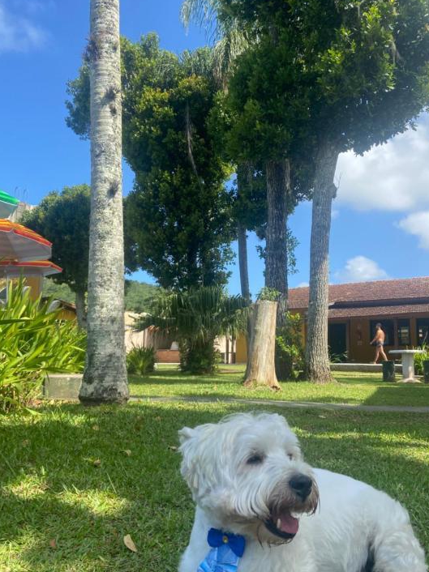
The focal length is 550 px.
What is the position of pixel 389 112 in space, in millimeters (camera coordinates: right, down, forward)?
(4675, -4642, 14729)

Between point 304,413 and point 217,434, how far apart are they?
5915 millimetres

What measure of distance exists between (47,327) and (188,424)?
2401 millimetres

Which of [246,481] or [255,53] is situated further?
[255,53]

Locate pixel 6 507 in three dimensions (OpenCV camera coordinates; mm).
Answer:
(-1279, 1361, 3394)

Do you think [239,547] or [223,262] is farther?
[223,262]

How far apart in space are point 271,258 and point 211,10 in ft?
39.7

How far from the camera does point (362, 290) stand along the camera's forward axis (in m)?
31.7

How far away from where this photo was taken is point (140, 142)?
22.5 m

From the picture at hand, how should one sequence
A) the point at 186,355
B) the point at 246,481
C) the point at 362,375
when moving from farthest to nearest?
1. the point at 362,375
2. the point at 186,355
3. the point at 246,481

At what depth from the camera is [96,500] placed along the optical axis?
3576 mm

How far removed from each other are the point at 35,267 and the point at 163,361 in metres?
24.9

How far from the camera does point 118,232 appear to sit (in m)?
7.51

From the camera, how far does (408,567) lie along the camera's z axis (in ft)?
7.44

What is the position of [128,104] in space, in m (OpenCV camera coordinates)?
(-3.61, -7.62, 23.28)

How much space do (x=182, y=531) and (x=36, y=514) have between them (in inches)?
35.5

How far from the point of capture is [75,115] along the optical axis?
25.5 m

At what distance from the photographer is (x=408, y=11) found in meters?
14.1

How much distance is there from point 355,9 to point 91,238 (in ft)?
33.9

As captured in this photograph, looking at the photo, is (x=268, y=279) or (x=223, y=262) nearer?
(x=268, y=279)

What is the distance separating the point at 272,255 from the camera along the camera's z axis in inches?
613

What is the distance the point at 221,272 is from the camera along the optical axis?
76.2ft

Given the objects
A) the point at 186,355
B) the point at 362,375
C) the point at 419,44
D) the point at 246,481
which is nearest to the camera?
the point at 246,481
